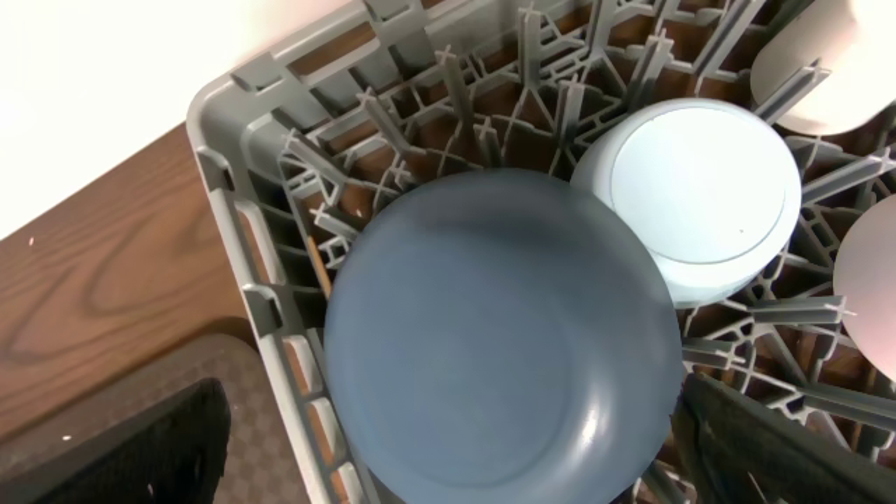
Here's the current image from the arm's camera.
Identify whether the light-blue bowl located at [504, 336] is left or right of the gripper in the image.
Right
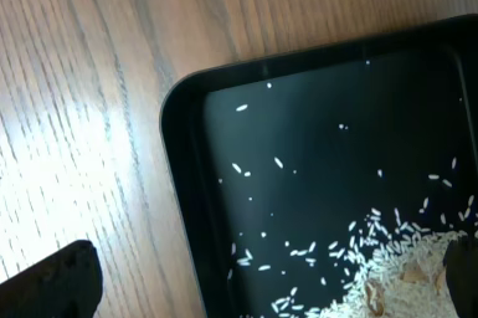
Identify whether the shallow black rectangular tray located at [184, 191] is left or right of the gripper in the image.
Left
